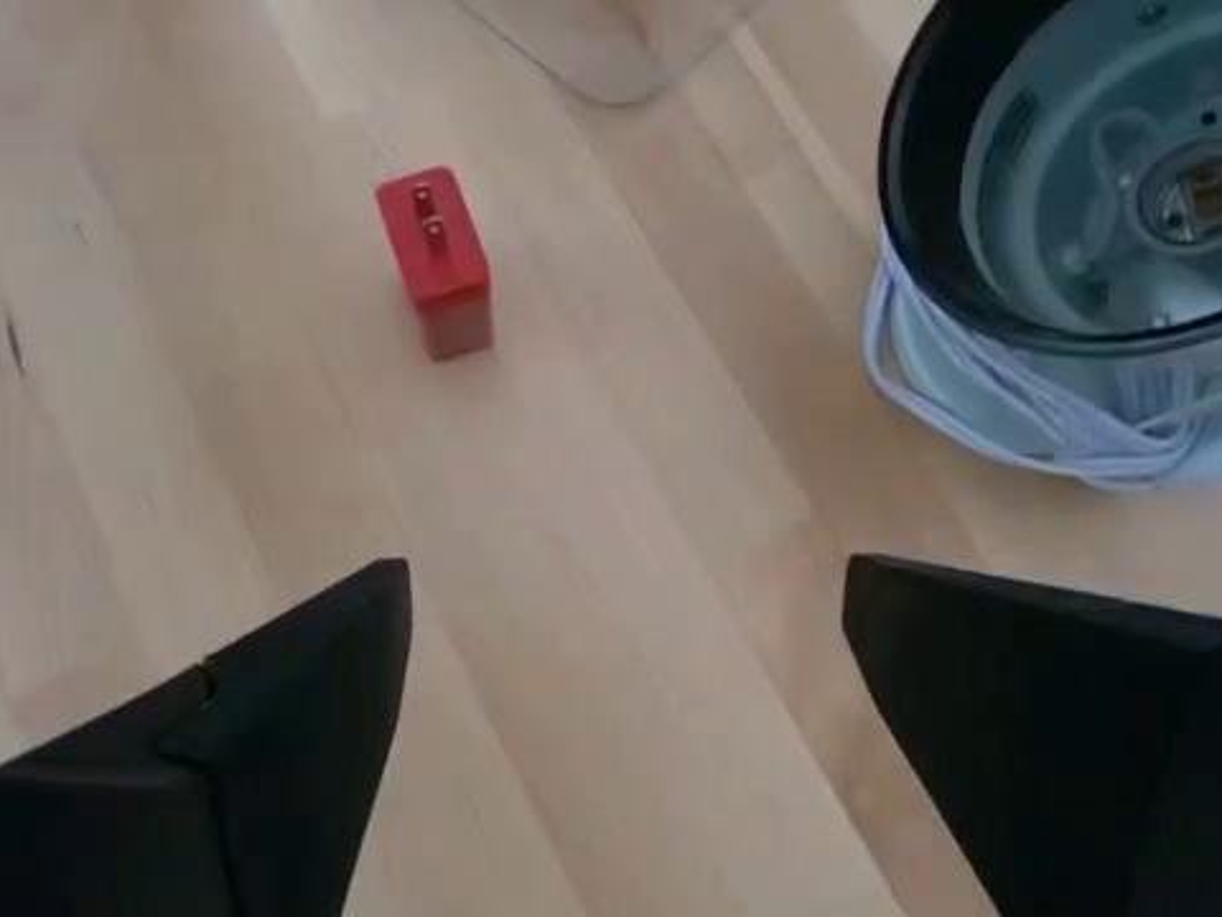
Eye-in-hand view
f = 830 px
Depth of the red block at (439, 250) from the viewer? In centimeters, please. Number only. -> 27.2
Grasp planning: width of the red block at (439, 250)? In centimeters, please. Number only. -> 2.8
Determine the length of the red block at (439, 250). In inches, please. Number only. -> 2.6
